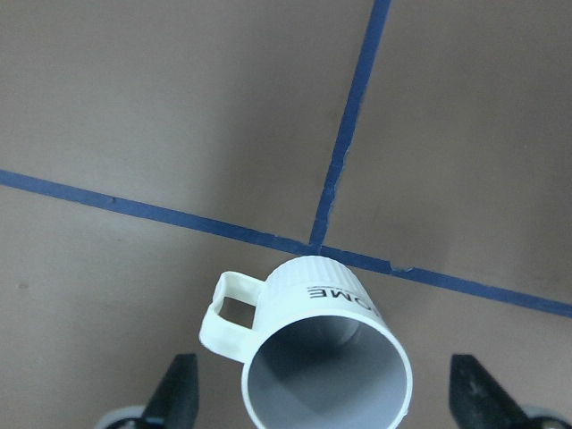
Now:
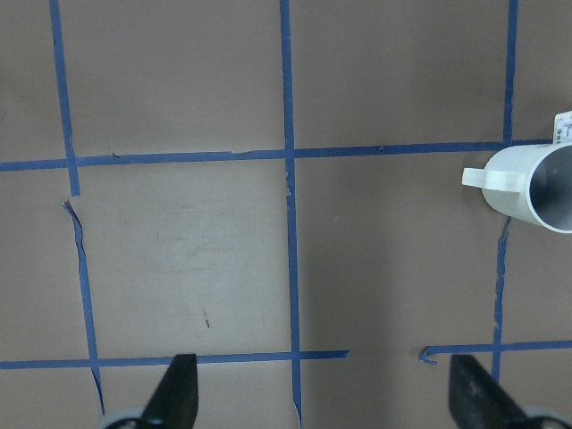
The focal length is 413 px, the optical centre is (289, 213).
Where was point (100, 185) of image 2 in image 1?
out of view
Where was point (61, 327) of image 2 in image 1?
out of view
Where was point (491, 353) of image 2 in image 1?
out of view
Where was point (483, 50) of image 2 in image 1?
[312, 96]
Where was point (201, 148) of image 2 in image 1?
out of view
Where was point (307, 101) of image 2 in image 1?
[15, 102]
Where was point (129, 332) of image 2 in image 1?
out of view
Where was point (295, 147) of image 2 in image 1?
out of view
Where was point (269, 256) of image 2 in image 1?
out of view
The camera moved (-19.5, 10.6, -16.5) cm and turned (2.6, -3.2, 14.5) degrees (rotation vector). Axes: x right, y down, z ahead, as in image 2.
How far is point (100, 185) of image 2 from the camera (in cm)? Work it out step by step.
Same point in image 1: out of view, so can't triangulate
Depth ≈ 45.9 cm
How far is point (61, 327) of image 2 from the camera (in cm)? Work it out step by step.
Same point in image 1: out of view, so can't triangulate
Depth ≈ 48.5 cm
